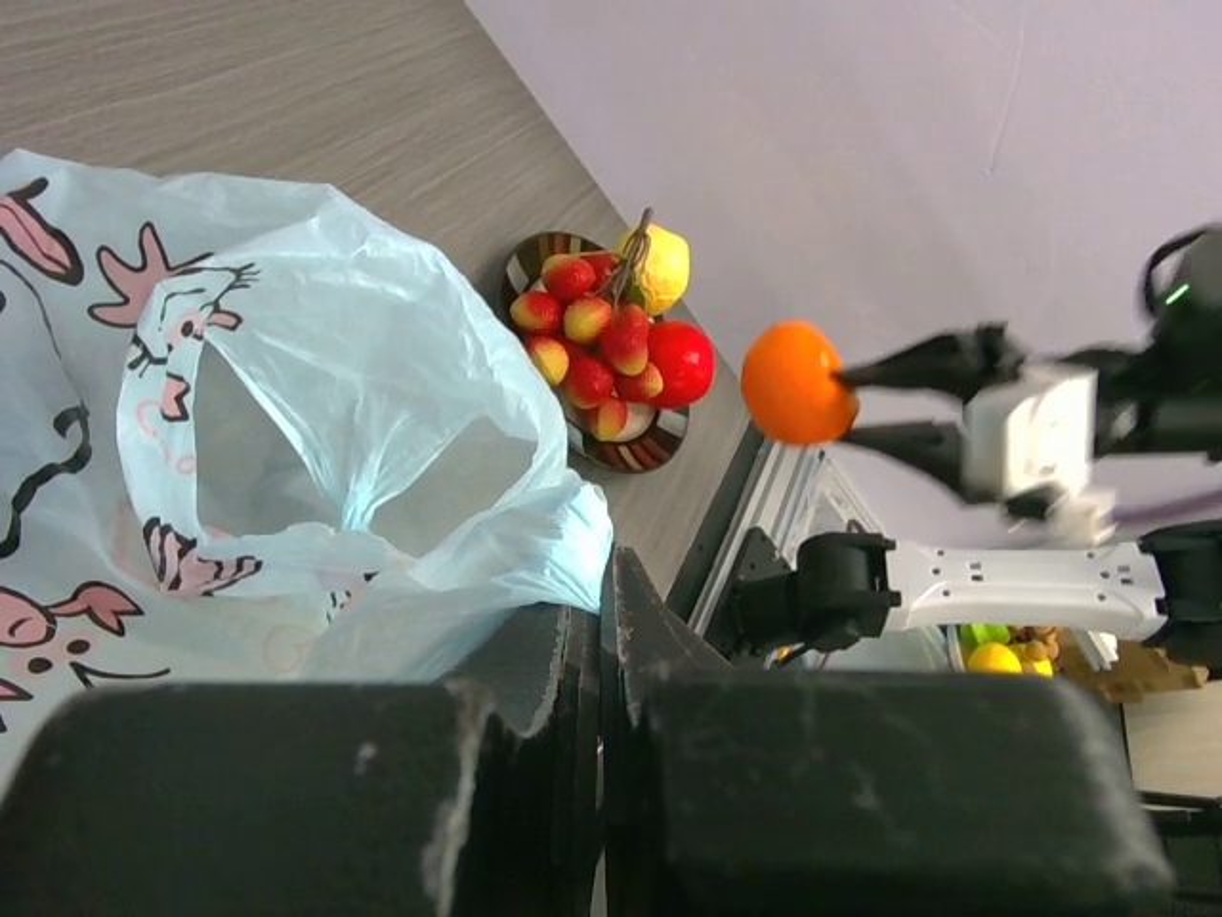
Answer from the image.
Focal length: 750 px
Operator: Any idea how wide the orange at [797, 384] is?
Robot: The orange at [797, 384]: about 6.1 centimetres.
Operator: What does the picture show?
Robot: A gripper holds a pale blue plastic bag with cartoon drawings over a table, while another robot arm holds an orange fruit near a plate of red and yellow fruit.
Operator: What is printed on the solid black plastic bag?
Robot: The bag is pale blue, not black; it has cartoon drawings.
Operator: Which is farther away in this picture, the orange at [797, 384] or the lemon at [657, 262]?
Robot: That would be the lemon.
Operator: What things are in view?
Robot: Plastic bag, plate of fruit, orange fruit, robot arms, table, wall
